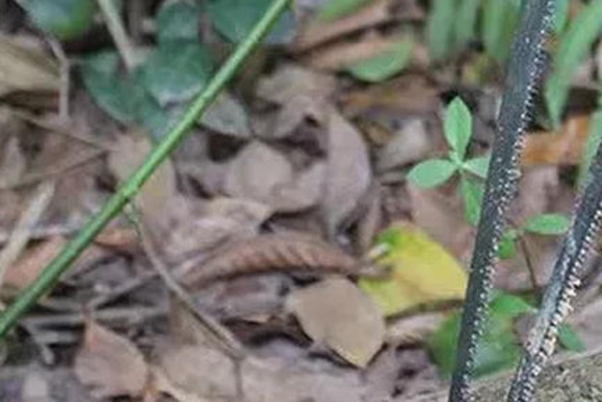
narrower than 0.021 m, the curled dry leaf seen at column 341, row 319? True or false?
false
Can you tell me which is farther away, the dry fallen leaf seen at column 413, row 271 or the saw blade seen at column 527, row 47?
It's the dry fallen leaf.
Hey, how wide's the dry fallen leaf seen at column 413, row 271?
0.04 m or so.
How far is the curled dry leaf seen at column 341, row 319 from where the picture was taken?
About 1.26 m.
